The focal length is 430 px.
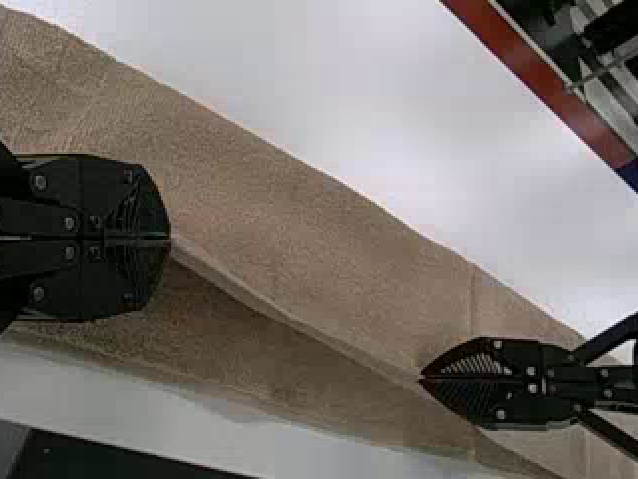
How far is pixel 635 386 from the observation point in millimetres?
247

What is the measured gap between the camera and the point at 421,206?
1.360 ft

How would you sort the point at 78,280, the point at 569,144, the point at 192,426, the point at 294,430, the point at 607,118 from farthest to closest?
the point at 607,118 > the point at 569,144 > the point at 294,430 > the point at 192,426 > the point at 78,280

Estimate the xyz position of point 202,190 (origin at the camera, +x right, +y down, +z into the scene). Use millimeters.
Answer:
(-76, -32, 279)

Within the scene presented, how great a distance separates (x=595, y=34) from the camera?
414.6 cm

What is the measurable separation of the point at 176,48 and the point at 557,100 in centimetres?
356.6

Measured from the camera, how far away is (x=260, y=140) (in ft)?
1.012

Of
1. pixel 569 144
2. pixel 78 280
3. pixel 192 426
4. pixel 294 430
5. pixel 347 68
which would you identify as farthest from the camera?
pixel 569 144

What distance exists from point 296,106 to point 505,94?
15.47 inches

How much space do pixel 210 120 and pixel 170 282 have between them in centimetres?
11.3

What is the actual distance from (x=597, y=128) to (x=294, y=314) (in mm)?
4125

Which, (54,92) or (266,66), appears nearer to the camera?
(54,92)

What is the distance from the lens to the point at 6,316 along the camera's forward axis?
11.8 cm

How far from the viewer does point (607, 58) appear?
13.843ft

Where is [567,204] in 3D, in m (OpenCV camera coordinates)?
(0.355, -0.050, 0.617)

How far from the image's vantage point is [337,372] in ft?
0.982

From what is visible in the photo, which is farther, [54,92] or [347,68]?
[347,68]

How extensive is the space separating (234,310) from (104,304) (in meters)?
0.121

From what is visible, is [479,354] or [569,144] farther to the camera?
[569,144]

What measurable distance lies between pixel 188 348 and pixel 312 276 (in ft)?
0.332

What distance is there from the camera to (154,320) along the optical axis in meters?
0.238

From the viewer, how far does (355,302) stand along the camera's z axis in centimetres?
32.6

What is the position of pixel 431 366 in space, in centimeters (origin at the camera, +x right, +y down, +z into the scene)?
(7.9, 8.9, 30.4)
